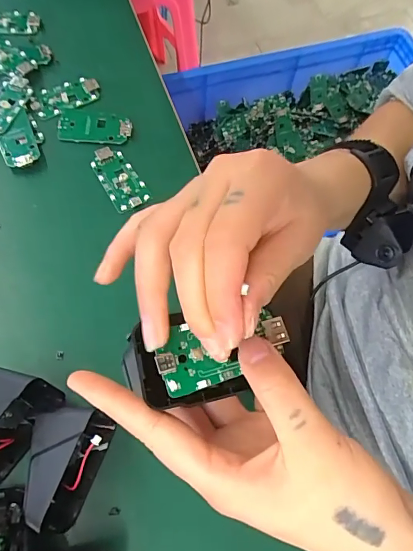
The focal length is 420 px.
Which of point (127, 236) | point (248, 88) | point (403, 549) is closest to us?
point (403, 549)

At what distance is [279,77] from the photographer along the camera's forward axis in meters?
0.841

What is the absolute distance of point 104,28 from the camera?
44.3cm

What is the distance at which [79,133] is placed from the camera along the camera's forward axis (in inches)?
14.74

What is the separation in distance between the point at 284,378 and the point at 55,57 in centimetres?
39.7

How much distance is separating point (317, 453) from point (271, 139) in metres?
0.706

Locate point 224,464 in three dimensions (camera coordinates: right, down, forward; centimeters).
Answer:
(0.8, 8.3, 17.9)

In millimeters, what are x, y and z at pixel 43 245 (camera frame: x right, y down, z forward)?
(-129, -24, 327)

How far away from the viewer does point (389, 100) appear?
1.209 feet

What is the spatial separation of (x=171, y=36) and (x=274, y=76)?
2.210 feet

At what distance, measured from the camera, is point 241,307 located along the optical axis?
0.172 m

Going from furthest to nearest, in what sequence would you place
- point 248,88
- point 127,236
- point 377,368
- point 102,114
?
point 248,88
point 102,114
point 377,368
point 127,236

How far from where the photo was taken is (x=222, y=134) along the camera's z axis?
0.843m

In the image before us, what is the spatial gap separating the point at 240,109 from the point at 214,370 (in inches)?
30.48

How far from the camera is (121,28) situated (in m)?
0.446

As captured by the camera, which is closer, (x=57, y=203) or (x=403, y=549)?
(x=403, y=549)

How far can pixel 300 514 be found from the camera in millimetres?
168

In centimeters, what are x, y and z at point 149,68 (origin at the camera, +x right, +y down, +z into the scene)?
(-5.7, -20.8, 42.7)

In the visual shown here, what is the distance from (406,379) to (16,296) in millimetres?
302

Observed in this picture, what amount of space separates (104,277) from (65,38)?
36.0 cm

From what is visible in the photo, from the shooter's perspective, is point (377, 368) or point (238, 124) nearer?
point (377, 368)

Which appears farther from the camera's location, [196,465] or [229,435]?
[229,435]

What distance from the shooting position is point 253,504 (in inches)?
6.78
